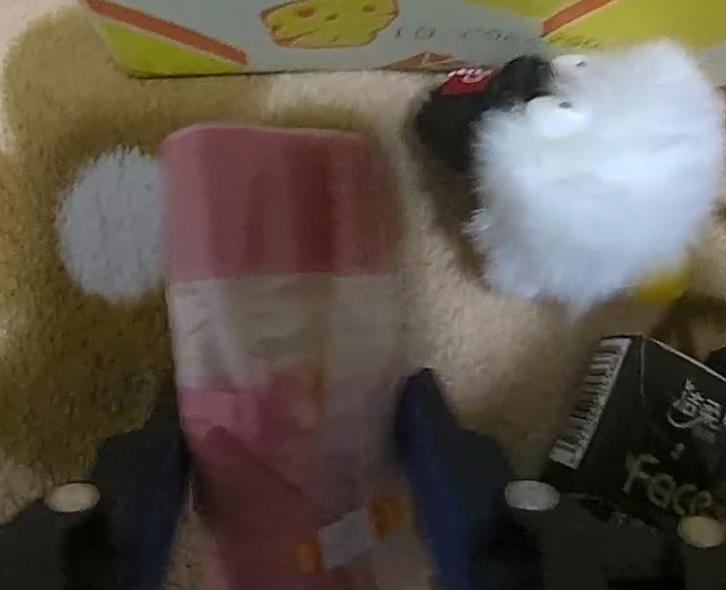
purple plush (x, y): not in this picture
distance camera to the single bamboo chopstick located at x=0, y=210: not in frame
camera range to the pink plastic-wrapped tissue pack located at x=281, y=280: 0.105 m
